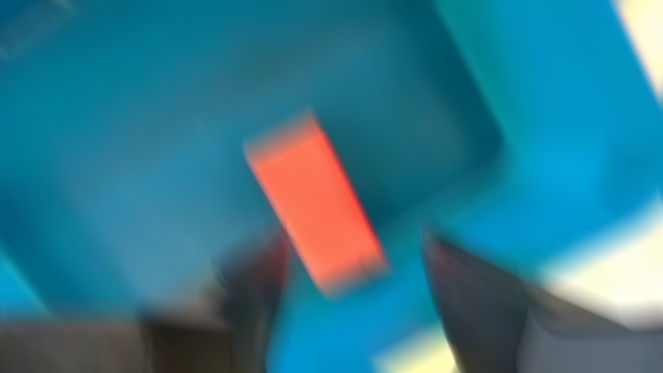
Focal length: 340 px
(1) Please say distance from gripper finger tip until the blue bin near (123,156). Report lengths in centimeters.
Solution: 12.1
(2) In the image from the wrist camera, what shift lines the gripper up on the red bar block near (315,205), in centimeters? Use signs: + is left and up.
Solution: (1.7, 0.7)
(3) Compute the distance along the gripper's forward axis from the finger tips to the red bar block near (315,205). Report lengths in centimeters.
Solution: 2.0
